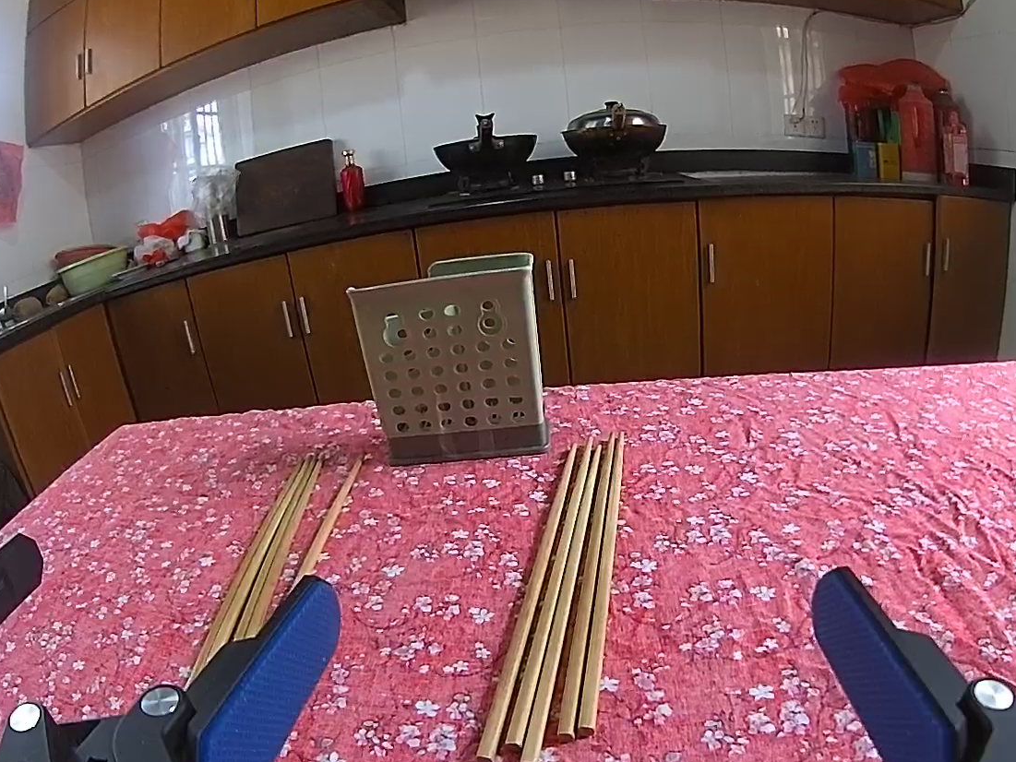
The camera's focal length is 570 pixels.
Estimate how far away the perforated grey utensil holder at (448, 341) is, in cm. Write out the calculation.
Physical span ≈ 12.8 cm
Opposite edges: (366, 368), (538, 352)
Apparent span = √((538 − 366)² + (368 − 352)²) = 173 px
Depth = focal length × physical span / apparent span = 570 × 12.8 / 173 = 42.2 cm
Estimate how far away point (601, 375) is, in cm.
161.5
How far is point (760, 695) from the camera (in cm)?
21.7
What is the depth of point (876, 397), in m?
0.480
